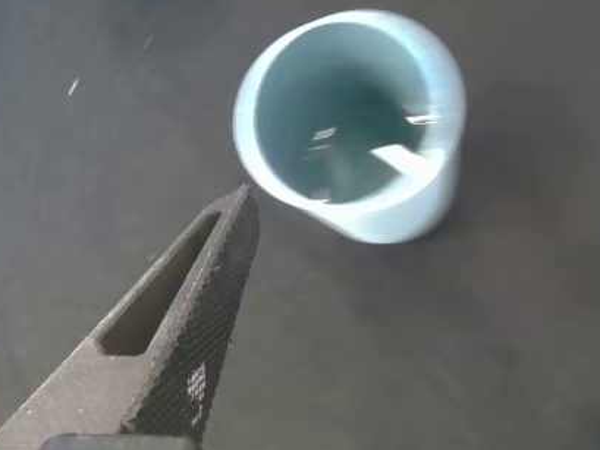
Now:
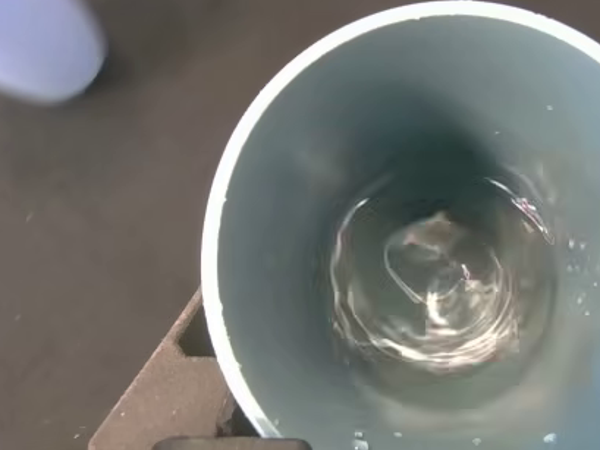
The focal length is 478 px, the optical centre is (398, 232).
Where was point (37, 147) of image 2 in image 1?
[127, 19]
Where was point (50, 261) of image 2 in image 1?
[134, 116]
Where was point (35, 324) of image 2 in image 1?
[120, 167]
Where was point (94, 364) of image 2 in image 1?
[166, 202]
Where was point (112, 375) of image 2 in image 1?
[180, 213]
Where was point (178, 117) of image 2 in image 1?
[248, 0]
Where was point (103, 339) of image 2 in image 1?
[174, 183]
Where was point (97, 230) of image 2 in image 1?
[174, 93]
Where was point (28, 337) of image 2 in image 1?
[114, 177]
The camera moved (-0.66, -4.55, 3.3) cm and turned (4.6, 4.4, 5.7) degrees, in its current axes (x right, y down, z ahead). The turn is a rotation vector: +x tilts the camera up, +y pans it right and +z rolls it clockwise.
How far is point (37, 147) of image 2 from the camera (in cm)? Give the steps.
In image 1: (127, 19)
Lens distortion: small
With the camera's turn undone = (127, 19) rotated by (-4.6, -4.4, -5.7) degrees = (67, 84)
Disparity in y = 84 - 147 = -63 px
Pixels from centre = 84 - 232 = -148 px
Depth = (focal length × move down - pixels from centre × move ahead) / disparity = (478 × (-4.55) - (-148) × 3.3) / (-63) = (-2174.9 - (-488.4)) / (-63) = -1686.5 / (-63) = 26.8 cm
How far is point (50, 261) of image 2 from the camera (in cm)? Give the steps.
In image 1: (134, 116)
Lens distortion: small
With the camera's turn undone = (134, 116) rotated by (-4.6, -4.4, -5.7) degrees = (79, 181)
Disparity in y = 181 - 261 = -80 px
Pixels from centre = 181 - 232 = -51 px
Depth = (focal length × move down - pixels from centre × move ahead) / disparity = (478 × (-4.55) - (-51) × 3.3) / (-80) = (-2174.9 - (-168.3)) / (-80) = -2006.6 / (-80) = 25.1 cm
